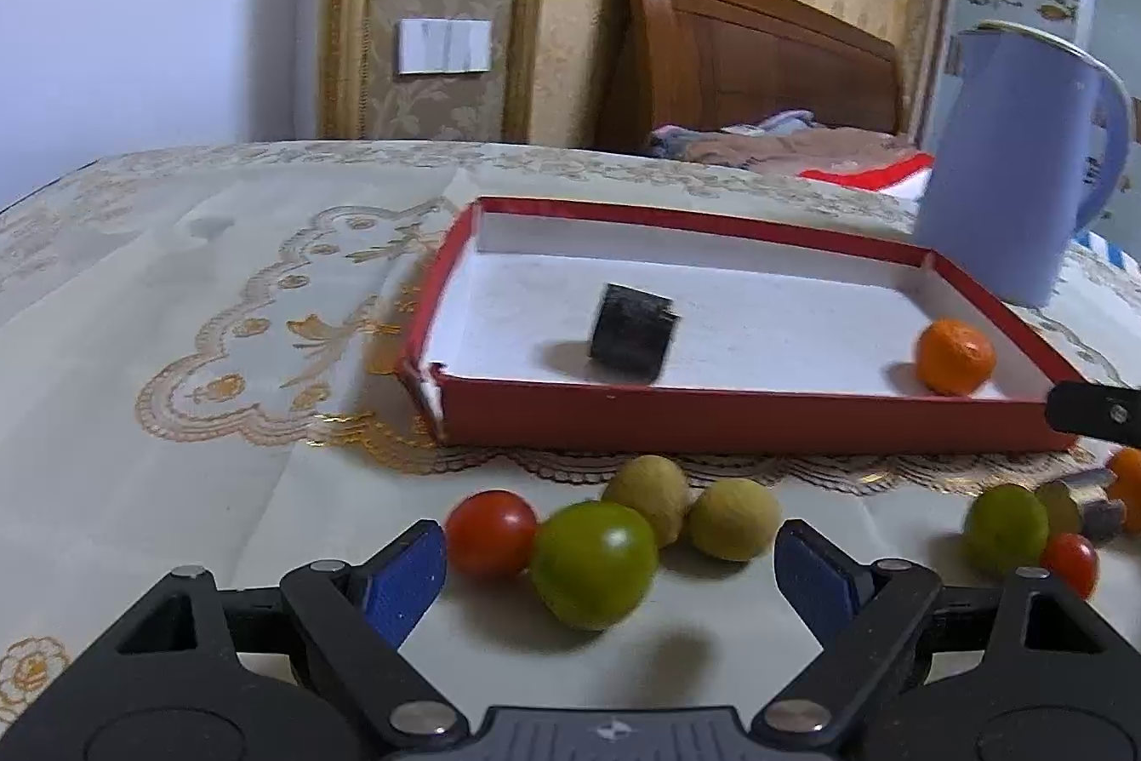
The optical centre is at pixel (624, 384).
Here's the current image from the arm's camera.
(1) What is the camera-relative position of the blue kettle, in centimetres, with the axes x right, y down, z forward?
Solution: 32.1, -14.6, 43.1
